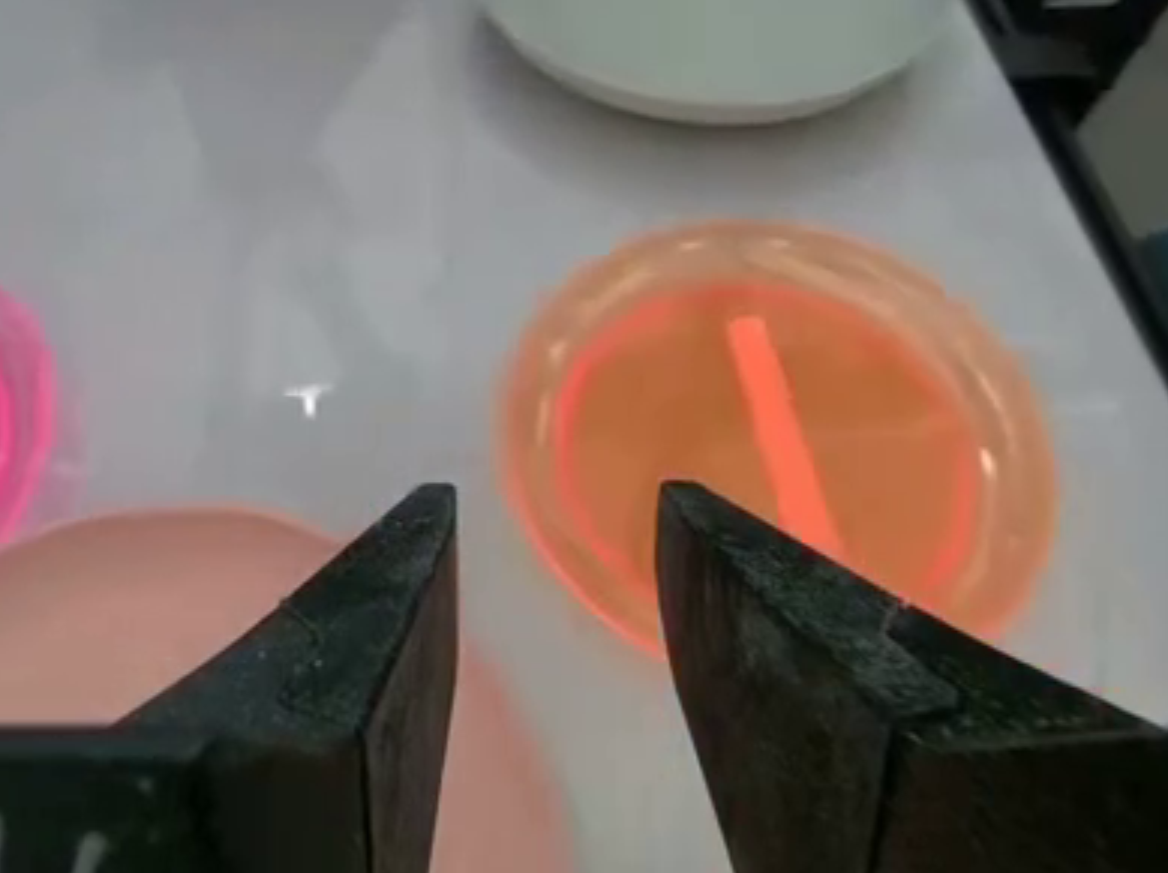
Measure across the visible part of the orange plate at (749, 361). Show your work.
Real span ≈ 15.8 cm
Edge pixels: (499, 443), (1042, 423)
Span in pixels = √((1042 − 499)² + (443 − 423)²) = 543 px
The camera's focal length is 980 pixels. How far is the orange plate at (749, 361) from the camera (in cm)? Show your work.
Depth = focal length × real span ÷ span in pixels = 980 × 15.8 ÷ 543 = 28.5 cm
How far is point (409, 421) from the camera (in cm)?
30.1
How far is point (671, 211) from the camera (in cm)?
35.0
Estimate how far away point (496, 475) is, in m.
0.291
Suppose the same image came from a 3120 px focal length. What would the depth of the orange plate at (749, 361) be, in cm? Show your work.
Depth = focal length × real span ÷ span in pixels = 3120 × 15.8 ÷ 543 = 90.8 cm
